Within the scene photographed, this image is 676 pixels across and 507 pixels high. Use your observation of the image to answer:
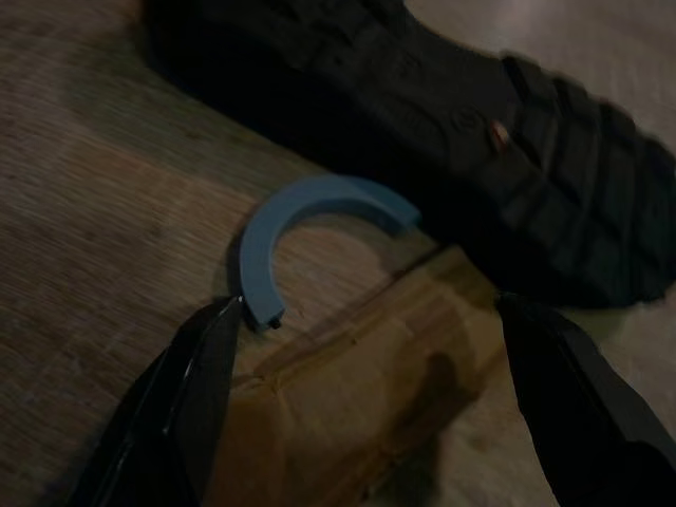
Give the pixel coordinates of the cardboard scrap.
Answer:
(370, 401)

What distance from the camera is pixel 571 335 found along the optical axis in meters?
0.08

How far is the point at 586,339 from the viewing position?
8.1 cm

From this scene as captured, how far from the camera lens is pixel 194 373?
75mm

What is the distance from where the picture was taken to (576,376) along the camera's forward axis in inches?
2.93

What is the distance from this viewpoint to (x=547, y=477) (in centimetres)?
8.1

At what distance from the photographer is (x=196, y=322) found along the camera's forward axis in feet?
0.28

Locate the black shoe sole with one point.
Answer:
[444,117]

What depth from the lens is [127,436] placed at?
6.5 cm

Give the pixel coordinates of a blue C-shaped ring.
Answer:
(285, 227)

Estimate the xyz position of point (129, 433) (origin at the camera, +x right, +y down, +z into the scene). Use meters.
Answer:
(-0.032, 0.028, 0.065)

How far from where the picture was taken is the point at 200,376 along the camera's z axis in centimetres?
7.7
